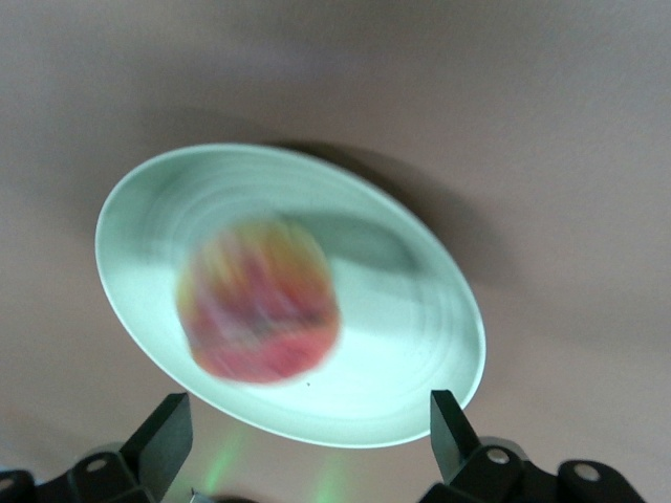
The axial distance from the jaws to the fruit is 1.9 in.
In end-effector coordinates, the vertical delta from the gripper's pointing axis to the fruit is 1.1 in up.
Lining up the fingers on the plate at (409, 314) means moving them 2.0 in to the right and 0.7 in up.
The lateral shift required before the jaws line up with the fruit is 1.1 in to the left.
